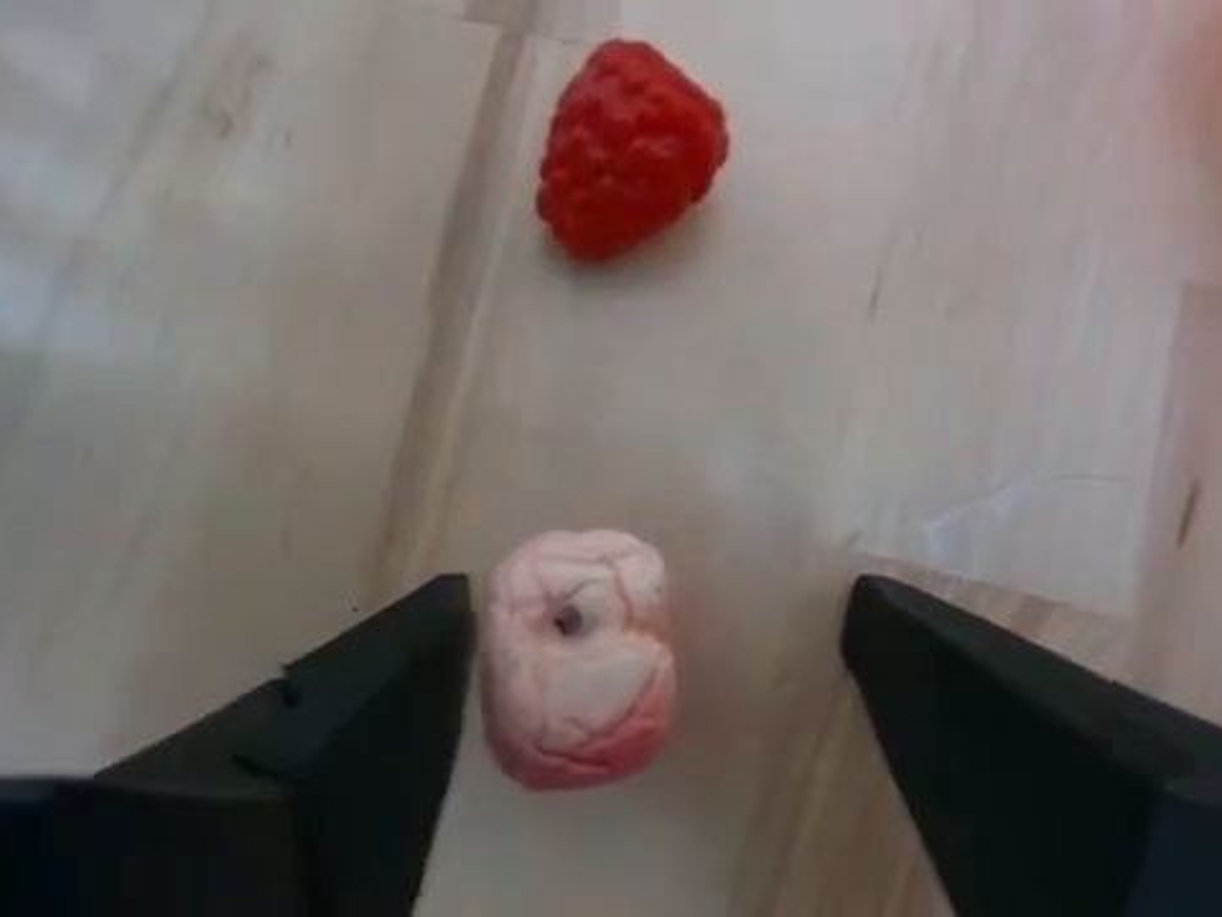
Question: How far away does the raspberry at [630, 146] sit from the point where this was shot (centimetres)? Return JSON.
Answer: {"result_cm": 10.8}

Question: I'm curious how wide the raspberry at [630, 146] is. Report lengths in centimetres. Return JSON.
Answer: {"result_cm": 2.8}

